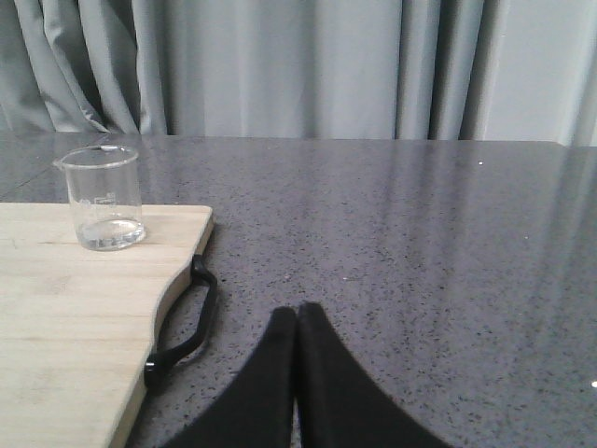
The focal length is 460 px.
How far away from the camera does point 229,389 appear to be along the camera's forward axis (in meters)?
0.077

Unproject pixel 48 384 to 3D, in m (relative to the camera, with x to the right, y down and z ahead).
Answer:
(-0.108, 0.072, 0.196)

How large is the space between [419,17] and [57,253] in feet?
1.763

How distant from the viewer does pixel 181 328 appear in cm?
26.2

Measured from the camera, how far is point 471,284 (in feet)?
1.025

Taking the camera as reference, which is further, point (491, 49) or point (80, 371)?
point (491, 49)

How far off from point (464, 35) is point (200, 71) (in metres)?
0.378

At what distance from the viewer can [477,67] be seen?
671mm

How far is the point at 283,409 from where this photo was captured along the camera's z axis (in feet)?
0.232

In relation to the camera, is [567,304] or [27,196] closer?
[567,304]

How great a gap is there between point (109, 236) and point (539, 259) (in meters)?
0.311

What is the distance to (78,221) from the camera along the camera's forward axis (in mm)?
302

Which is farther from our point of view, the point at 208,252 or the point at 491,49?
the point at 491,49

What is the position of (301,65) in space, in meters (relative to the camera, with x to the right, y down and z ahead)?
(-0.001, -0.212, 0.654)

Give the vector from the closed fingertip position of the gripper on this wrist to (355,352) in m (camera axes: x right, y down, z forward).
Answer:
(0.028, 0.043, 0.130)

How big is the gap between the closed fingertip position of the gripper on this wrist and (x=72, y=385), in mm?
132

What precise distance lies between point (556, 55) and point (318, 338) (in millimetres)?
690

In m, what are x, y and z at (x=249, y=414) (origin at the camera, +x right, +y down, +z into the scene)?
(-0.008, 0.030, 0.069)

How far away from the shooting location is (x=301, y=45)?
64.4 cm

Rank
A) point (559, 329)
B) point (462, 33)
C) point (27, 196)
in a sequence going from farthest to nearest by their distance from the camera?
point (462, 33) → point (27, 196) → point (559, 329)

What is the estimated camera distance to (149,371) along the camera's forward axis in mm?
207

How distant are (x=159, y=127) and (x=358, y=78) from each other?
301 mm

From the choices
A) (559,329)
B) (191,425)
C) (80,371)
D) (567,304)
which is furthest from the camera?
(567,304)

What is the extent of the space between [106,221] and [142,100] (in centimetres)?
41.0

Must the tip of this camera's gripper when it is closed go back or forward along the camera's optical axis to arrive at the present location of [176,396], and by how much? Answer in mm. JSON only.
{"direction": "forward", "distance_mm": 98}

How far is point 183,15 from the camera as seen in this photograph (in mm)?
647

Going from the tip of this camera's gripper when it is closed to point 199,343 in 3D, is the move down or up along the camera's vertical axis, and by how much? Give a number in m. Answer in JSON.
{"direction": "down", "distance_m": 0.034}
